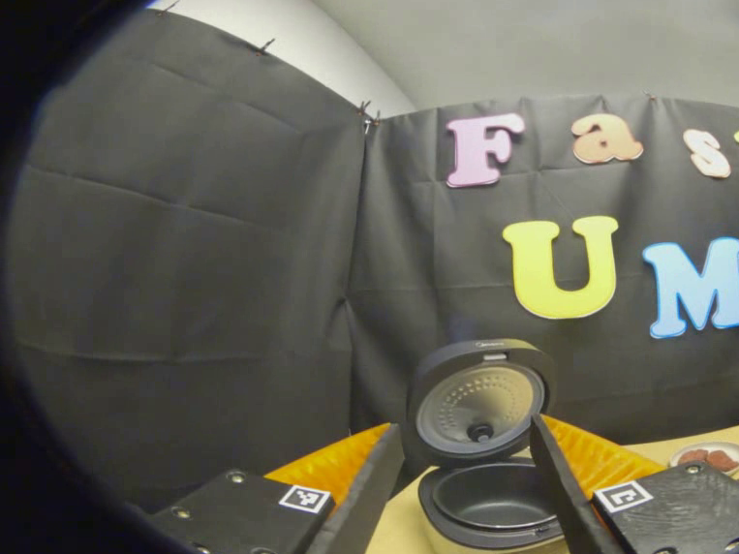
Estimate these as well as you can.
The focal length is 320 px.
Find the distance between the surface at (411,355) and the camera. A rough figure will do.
95 cm

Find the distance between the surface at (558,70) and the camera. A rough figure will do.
168 cm

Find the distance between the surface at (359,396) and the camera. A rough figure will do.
101 cm

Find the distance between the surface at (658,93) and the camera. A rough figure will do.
63 cm

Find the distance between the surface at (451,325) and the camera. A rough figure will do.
90 cm

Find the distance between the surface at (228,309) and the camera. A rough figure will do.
75 cm

